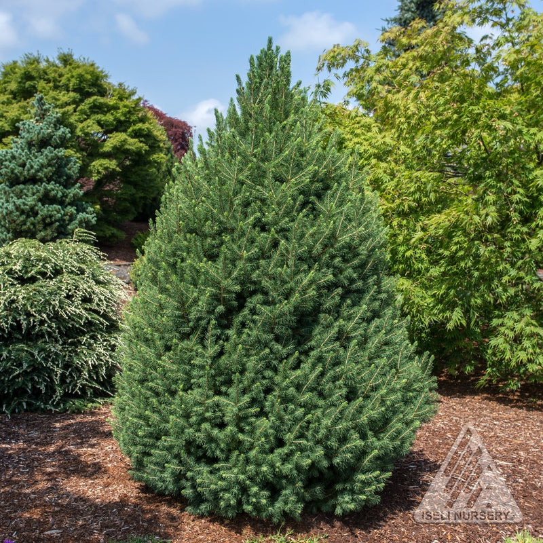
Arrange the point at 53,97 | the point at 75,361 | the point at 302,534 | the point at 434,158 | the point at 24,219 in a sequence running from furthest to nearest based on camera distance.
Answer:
the point at 53,97, the point at 24,219, the point at 434,158, the point at 75,361, the point at 302,534

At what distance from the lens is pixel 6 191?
35.5ft

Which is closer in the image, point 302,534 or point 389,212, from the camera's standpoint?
point 302,534

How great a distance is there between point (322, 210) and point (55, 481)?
2912mm

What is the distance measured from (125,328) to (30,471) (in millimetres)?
1579

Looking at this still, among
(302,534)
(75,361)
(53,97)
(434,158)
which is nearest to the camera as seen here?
(302,534)

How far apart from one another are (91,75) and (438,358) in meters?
14.6

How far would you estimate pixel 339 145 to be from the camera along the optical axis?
25.8ft

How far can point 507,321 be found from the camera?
5.92m

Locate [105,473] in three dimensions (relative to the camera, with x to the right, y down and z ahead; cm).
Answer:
(-133, 161, 390)

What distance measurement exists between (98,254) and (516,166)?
5.57 metres

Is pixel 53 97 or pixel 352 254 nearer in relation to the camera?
pixel 352 254

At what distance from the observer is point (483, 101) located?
592 centimetres

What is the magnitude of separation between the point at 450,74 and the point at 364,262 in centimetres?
521

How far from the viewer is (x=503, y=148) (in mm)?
5797

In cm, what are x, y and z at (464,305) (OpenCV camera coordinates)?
(239, 42, 605)

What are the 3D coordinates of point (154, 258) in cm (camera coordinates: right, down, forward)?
(-80, -9, 334)

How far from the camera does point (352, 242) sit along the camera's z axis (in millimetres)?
3188

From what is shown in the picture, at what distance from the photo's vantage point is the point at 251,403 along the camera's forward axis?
2.98 metres

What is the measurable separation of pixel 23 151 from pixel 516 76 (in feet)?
31.6

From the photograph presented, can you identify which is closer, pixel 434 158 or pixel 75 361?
pixel 75 361

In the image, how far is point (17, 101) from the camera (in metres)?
16.2

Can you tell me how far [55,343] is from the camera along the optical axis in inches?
220
